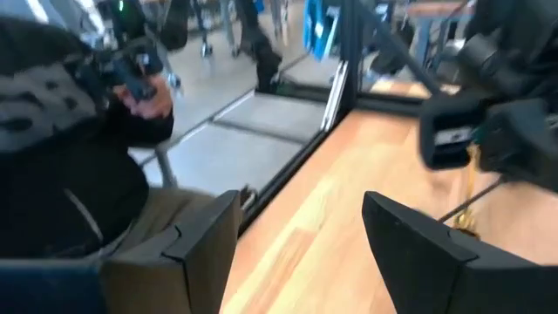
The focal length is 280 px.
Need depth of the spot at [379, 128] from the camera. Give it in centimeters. 58.2 cm.
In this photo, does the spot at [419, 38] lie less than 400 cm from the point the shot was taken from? Yes.
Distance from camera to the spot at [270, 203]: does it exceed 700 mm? No.
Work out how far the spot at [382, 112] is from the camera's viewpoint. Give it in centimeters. 63.1 cm.
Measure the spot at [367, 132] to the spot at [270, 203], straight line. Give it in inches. 10.4 in.
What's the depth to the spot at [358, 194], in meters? 0.437 m.
